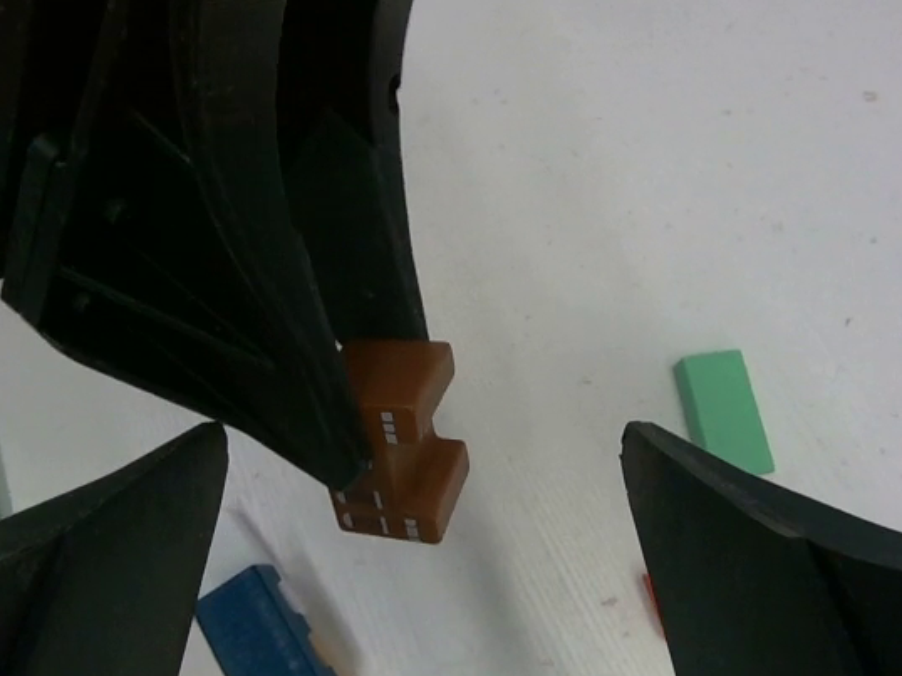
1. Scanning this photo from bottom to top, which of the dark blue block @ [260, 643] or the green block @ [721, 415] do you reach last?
The green block.
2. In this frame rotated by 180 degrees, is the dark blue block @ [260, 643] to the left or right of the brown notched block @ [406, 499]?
Right.
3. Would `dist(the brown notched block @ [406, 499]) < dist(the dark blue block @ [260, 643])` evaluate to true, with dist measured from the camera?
Yes.
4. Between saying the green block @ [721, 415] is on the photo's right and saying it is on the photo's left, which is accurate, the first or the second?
The first.
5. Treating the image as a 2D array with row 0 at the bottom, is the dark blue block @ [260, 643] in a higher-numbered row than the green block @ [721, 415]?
No.
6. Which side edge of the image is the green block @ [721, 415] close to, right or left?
Right.
